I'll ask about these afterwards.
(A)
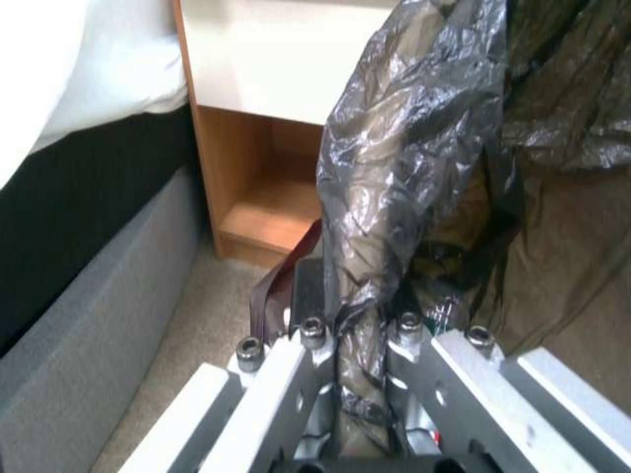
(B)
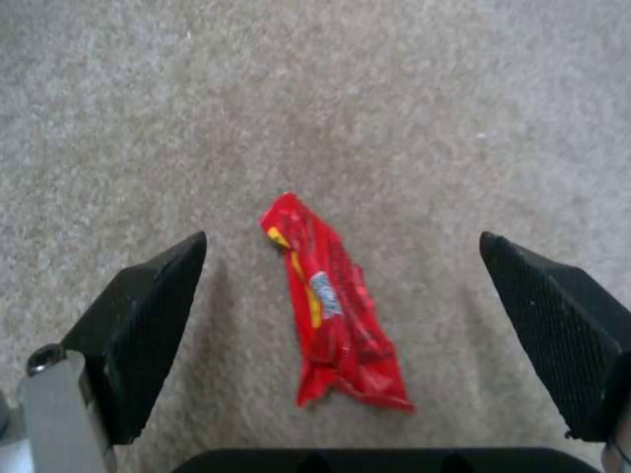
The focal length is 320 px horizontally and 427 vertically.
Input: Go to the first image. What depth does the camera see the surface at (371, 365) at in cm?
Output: 10.2
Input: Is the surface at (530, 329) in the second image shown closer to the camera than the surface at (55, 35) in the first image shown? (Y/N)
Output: Y
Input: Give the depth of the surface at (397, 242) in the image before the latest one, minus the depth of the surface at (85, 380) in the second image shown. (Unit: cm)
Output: 4.1
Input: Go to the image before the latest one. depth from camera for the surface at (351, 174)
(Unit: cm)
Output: 10.8
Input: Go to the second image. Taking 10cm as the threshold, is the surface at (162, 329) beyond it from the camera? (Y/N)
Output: N
